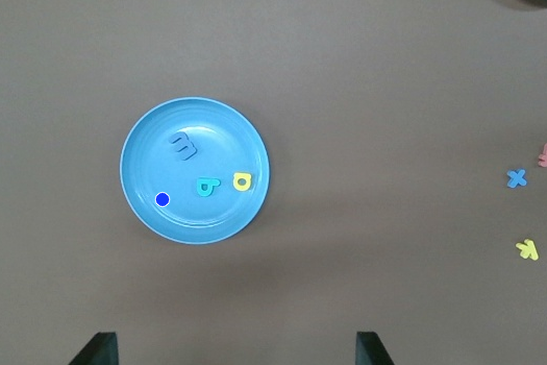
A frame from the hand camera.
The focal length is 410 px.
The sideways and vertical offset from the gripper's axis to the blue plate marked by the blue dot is 131 mm left and 11 mm up.
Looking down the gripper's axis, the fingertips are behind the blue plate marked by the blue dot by 397 mm.
